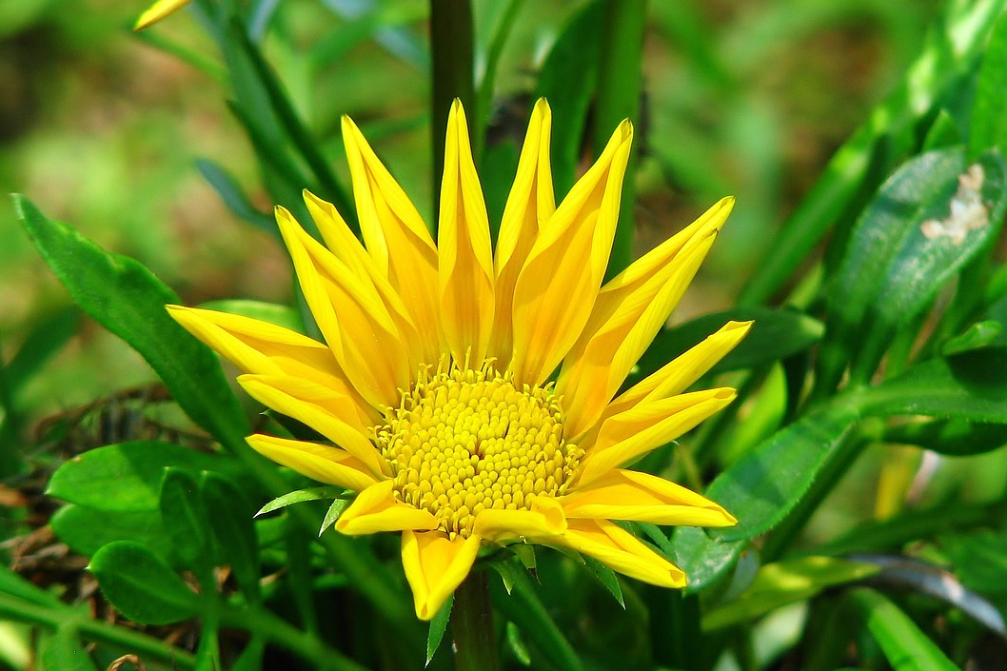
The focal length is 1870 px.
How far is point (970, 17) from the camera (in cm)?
26.8
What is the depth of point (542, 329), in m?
0.209
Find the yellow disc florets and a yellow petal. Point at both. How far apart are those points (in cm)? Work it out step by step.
Yellow disc florets: pixel (474, 444), depth ≈ 20.2 cm
Yellow petal: pixel (566, 266), depth ≈ 20.2 cm
Difference in the image plane ≈ 2.2 cm
Depth difference = 20.2 − 20.2 = 0.0 cm
Total distance = √(difference in the image plane² + depth difference²) = √(2.2² + 0.0²) = 2.2 cm
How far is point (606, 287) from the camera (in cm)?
20.0
